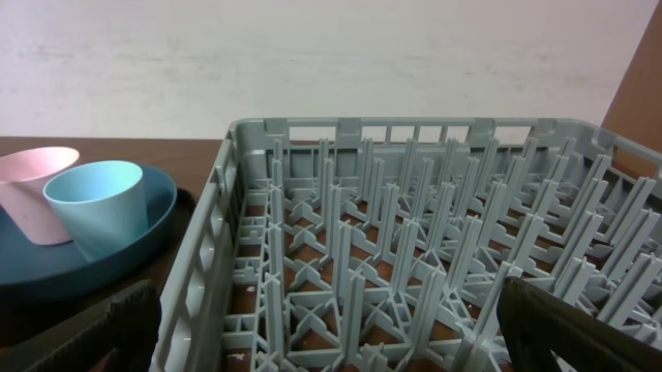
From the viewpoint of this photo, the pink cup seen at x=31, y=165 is 341 millimeters away.
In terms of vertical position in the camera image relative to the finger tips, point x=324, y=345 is further down.
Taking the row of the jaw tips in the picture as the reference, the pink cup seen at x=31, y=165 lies above it.
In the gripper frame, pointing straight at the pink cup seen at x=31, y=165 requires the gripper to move down.
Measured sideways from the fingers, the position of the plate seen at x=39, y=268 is 277 millimeters to the left.
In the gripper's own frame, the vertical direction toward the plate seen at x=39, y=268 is down.
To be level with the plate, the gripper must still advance 182 millimeters.
